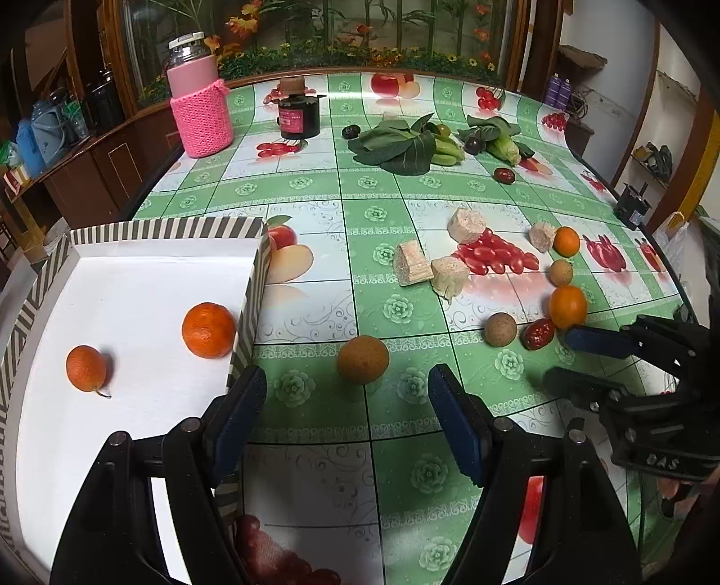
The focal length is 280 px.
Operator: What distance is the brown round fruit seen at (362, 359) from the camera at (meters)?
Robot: 0.136 meters
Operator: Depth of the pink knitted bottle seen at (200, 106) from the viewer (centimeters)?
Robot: 25.7 centimeters
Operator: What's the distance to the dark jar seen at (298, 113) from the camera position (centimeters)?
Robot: 30.3 centimeters
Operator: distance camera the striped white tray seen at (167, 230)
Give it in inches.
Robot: 6.9 inches
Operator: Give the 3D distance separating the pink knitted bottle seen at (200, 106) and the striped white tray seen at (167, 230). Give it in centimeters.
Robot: 21.4 centimeters
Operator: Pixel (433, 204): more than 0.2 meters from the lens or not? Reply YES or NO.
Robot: YES
